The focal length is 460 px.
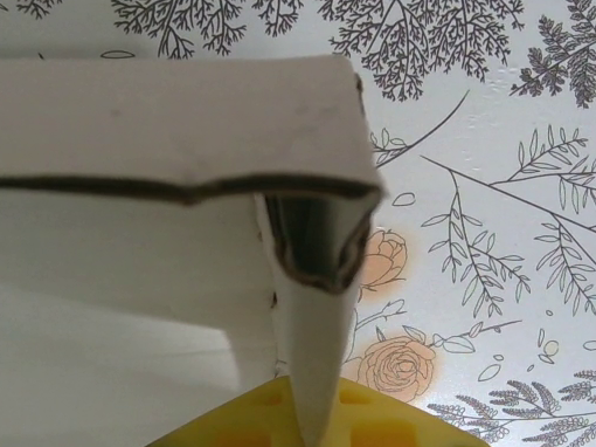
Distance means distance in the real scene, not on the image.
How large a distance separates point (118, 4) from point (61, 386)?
0.354 ft

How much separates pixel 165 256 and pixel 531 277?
11.5 centimetres

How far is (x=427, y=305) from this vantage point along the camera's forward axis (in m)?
0.14

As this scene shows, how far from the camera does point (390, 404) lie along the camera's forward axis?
77 mm

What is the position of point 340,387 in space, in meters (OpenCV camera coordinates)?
(0.008, 0.031, 0.085)

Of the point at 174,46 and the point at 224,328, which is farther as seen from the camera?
the point at 224,328

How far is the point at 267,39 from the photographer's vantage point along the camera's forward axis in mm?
118

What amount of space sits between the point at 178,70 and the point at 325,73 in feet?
0.12

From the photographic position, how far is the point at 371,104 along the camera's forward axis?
4.95 inches

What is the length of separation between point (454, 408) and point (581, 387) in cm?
5.0

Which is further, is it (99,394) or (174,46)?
(99,394)

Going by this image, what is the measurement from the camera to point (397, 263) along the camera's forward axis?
139 millimetres

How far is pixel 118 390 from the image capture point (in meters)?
0.14

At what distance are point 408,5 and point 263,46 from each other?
0.132 feet

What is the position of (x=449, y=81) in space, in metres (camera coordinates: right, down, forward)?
(0.043, -0.040, 0.127)

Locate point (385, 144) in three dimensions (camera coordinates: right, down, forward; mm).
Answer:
(25, -22, 129)

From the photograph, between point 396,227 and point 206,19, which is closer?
point 206,19

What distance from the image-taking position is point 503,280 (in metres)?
0.15

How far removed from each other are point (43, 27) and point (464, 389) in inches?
6.44

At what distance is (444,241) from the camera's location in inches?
5.49

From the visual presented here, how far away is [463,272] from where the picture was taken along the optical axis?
14.3 centimetres
